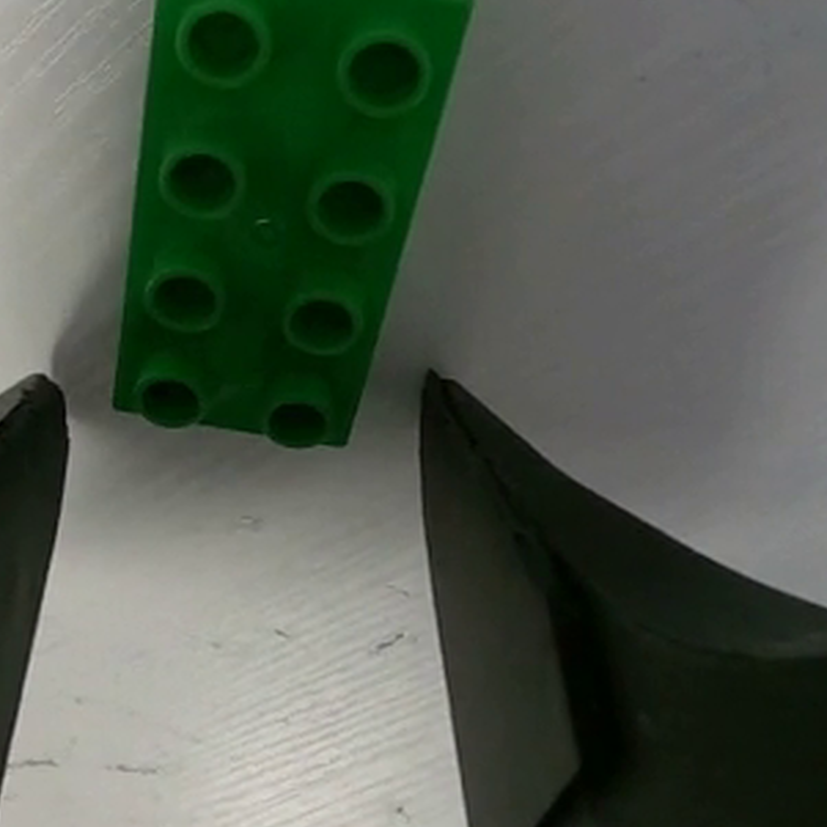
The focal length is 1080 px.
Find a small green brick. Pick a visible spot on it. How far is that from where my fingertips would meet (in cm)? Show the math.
Where the fingertips would meet: at (240, 405), depth ≈ 14.9 cm
Small green brick: at (300, 50), depth ≈ 10.8 cm
Forward = object depth - fingertip depth = 10.8 - 14.9 = -4.1 cm
Right of the fingertips ≈ 0.8 cm
Down from the fingertips ≈ -4.0 cm
Straight-line distance = sqrt(forward^2 + right^2 + down^2) = sqrt((-4.1)^2 + 0.8^2 + (-4.0)^2) = 5.8 cm
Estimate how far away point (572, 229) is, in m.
0.131
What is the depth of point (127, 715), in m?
0.198
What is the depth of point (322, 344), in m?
0.126
